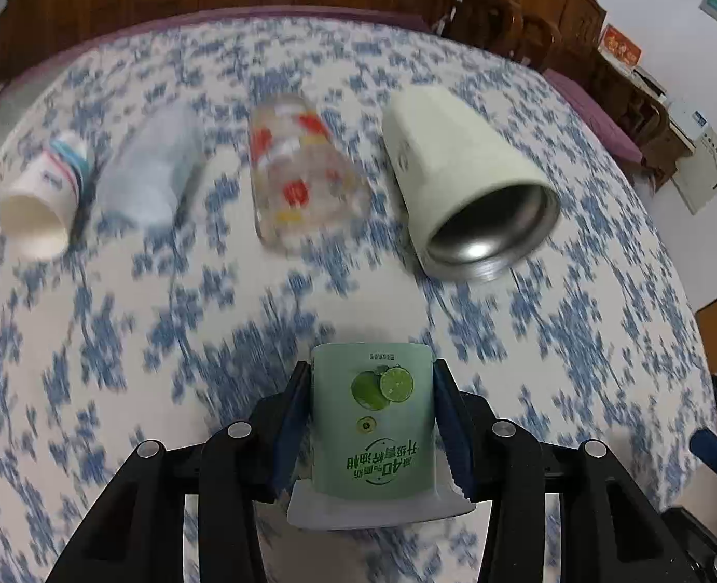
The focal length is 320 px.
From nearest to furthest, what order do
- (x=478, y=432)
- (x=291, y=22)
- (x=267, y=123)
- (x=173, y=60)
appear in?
(x=478, y=432) → (x=267, y=123) → (x=173, y=60) → (x=291, y=22)

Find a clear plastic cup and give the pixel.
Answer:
(153, 175)

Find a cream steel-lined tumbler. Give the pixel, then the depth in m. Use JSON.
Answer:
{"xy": [464, 185], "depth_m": 0.138}

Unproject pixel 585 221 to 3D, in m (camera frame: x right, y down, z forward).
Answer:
(0.246, -0.075, 0.276)

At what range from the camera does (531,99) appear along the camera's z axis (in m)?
0.407

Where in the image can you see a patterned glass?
(303, 185)

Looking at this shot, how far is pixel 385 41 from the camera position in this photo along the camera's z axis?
39.7 cm

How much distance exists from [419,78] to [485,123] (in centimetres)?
24.2

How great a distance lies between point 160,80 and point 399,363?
0.411 meters

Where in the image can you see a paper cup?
(44, 206)

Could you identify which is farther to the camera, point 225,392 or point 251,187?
point 251,187

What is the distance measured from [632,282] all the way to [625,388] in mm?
132

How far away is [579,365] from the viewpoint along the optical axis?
195 millimetres

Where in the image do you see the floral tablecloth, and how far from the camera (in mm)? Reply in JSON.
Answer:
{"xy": [581, 330], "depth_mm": 209}

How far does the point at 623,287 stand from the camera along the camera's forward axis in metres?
0.246

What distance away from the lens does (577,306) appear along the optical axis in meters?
0.220

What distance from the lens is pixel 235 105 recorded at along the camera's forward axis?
25.5 cm

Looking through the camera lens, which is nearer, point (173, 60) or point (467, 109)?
point (467, 109)

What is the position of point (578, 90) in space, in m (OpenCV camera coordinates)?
(0.902, -0.841, 0.889)

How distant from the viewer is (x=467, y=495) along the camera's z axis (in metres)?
0.065

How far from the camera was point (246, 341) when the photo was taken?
0.540 feet

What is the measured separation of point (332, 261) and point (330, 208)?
0.134 feet

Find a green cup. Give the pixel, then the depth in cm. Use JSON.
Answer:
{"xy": [373, 419], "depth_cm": 9.7}
